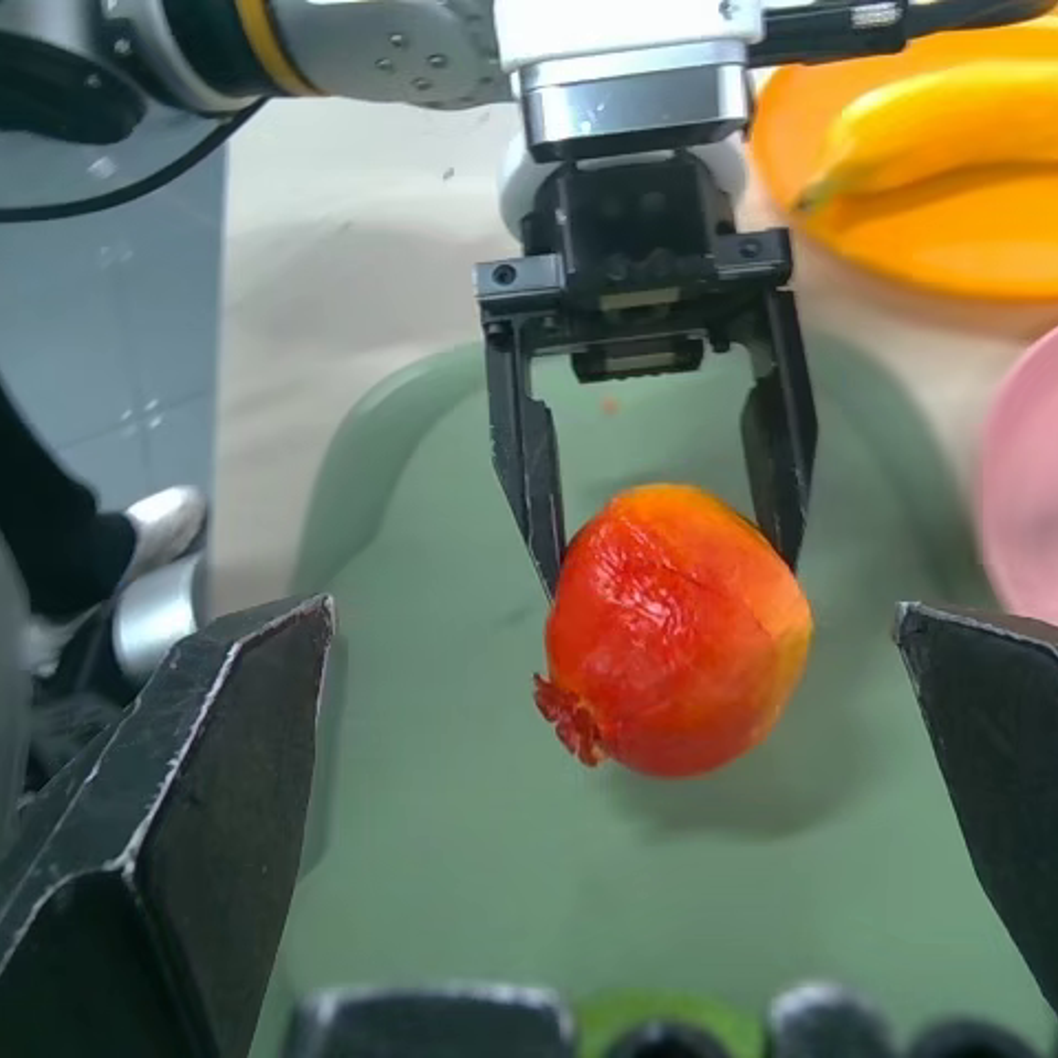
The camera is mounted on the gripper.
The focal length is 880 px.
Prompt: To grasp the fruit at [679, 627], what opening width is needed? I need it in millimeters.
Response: 56 millimeters

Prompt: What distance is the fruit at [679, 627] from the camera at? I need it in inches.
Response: 7.0 inches

